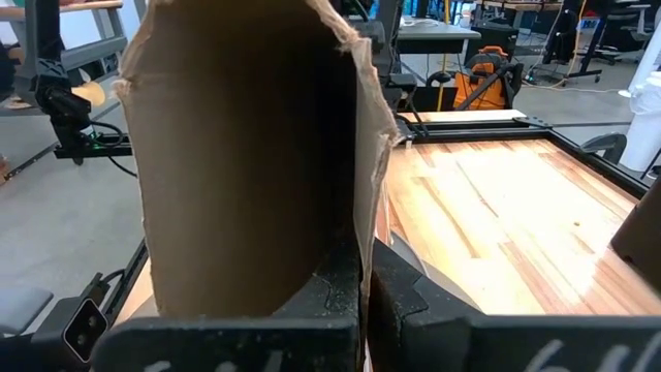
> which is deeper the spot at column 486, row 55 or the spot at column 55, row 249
the spot at column 486, row 55
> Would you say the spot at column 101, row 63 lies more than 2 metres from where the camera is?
yes
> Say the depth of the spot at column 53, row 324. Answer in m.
about 0.28 metres
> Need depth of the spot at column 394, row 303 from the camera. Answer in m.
about 0.07 metres
